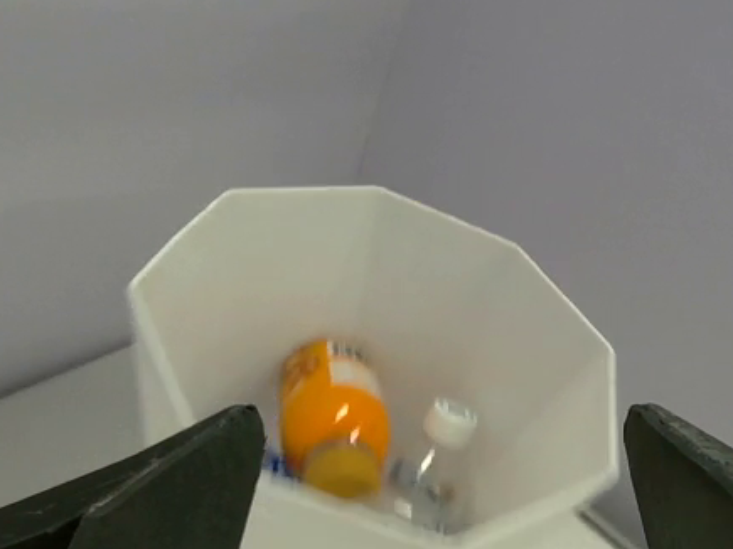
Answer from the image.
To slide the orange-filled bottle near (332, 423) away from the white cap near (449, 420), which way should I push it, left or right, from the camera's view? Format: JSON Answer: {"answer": "left"}
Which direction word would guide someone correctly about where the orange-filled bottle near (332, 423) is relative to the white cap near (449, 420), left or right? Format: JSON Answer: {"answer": "left"}
